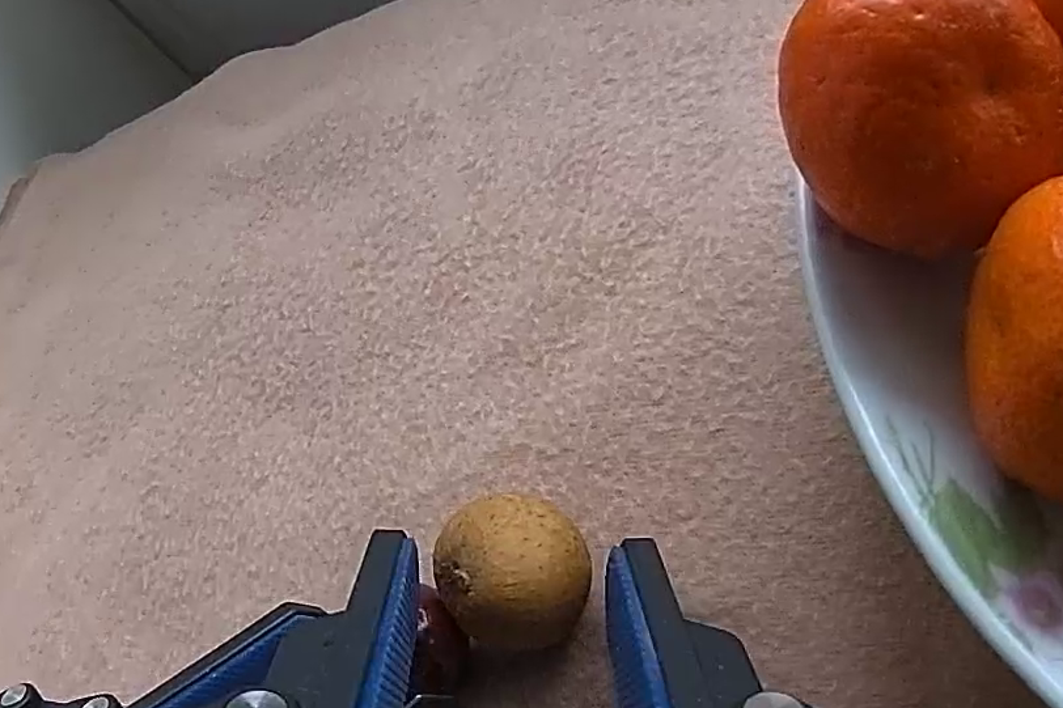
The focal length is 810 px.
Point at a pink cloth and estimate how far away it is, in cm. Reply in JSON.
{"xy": [470, 240], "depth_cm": 18.2}
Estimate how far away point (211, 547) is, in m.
0.180
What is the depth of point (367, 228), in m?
0.200
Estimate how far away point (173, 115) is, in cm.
30.1
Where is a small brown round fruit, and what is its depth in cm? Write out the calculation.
Pixel: (513, 559)
Edge pixels: (512, 494), (512, 651)
Size in the image = 651 − 494 = 157 px
Real size ≈ 2.5 cm
Depth = focal length × real size / size in the image = 810 × 2.5 / 157 = 12.9 cm
